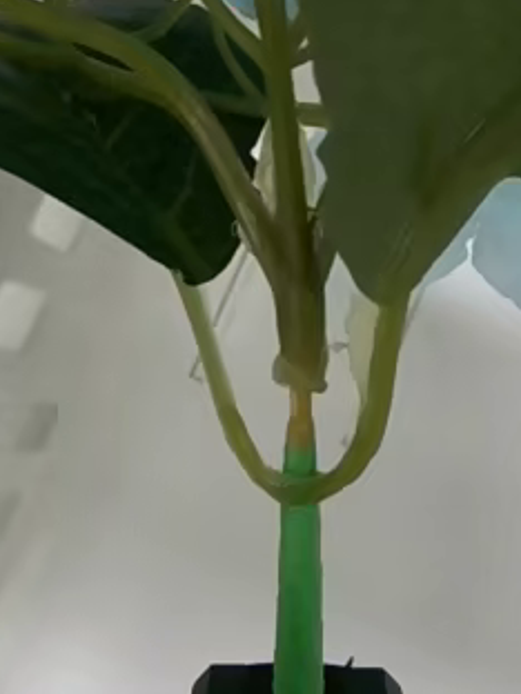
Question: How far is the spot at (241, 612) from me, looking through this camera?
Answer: Depth: 25.2cm.

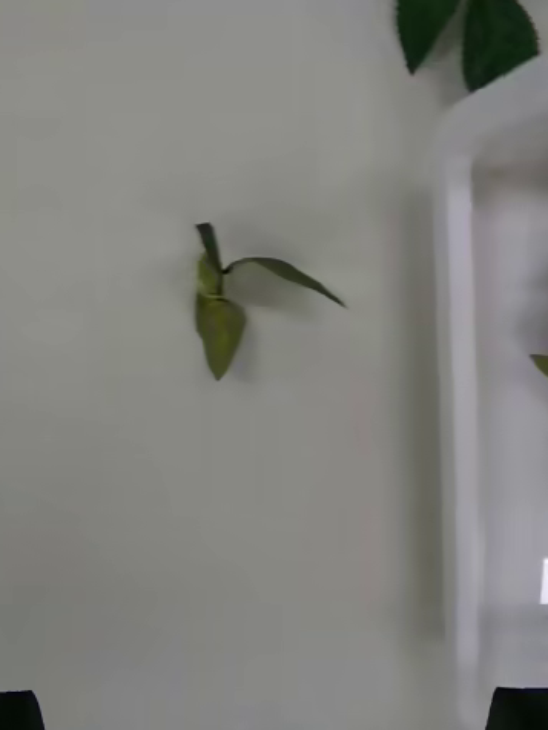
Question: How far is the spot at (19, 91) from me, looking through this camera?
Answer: Depth: 34.9cm.

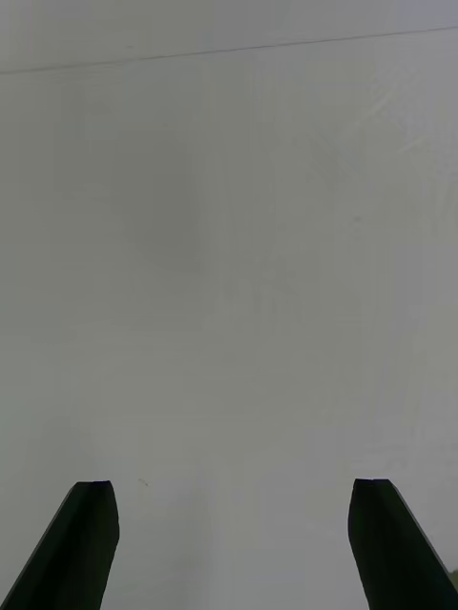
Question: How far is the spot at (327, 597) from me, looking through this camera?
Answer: Depth: 23.0cm.

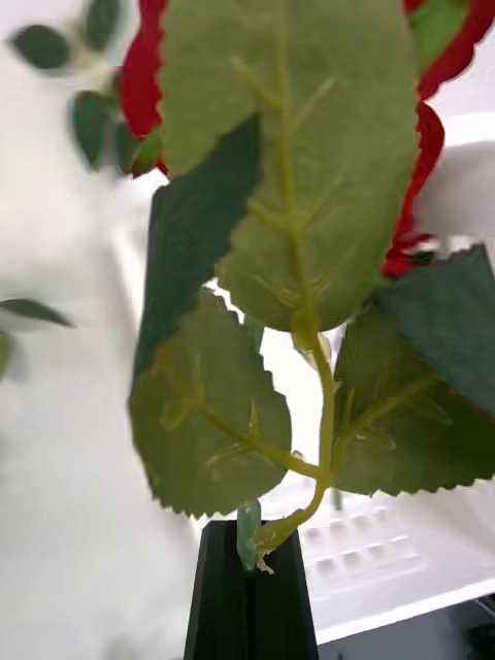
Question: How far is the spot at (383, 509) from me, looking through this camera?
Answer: Depth: 42.0cm.

